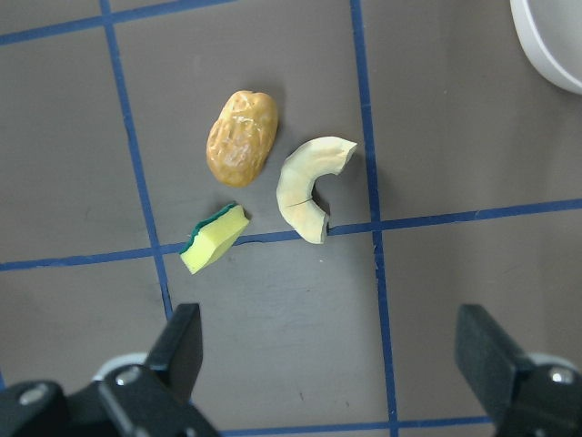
Between point <223, 413> and point <242, 63>, the lens is nearest to point <242, 63>.
The picture puts point <97, 399> at a depth of 3.9 in.
Point <223, 413> and point <242, 63> sit about 15.0 in from each other.
Of the pair point <385, 125> and point <540, 49>, the one farther out is point <385, 125>.
The distance between the lens and point <244, 363> is 18.5 in.
From the viewpoint of this photo, point <252, 221> is 17.3 in away.
Measured in 3D, the distance from point <252, 221> to point <97, 399> is 13.6 in.
